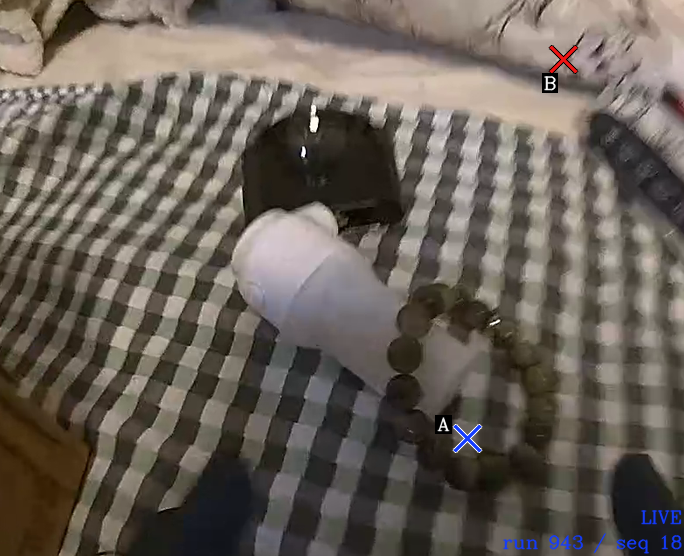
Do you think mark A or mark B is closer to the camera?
Mark A.

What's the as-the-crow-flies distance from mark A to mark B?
0.247 metres.

